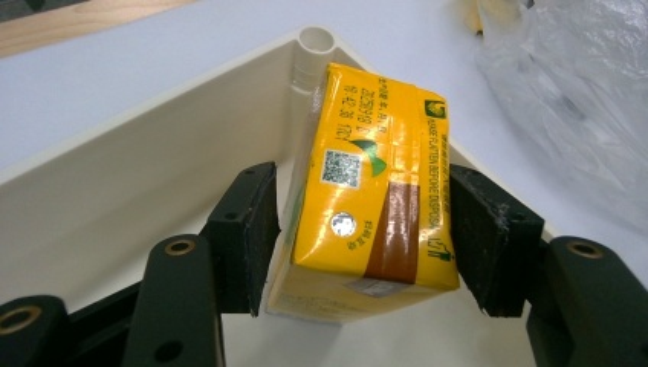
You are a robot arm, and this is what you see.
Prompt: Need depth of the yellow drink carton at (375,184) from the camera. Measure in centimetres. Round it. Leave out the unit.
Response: 8

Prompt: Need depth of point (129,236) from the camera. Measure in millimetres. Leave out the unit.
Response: 152

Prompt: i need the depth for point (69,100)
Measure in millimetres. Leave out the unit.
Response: 205

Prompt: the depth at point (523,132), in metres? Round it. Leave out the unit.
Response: 0.26

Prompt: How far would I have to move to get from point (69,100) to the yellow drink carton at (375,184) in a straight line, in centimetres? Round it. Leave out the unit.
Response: 22

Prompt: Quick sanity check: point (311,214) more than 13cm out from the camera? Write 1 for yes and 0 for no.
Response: 0

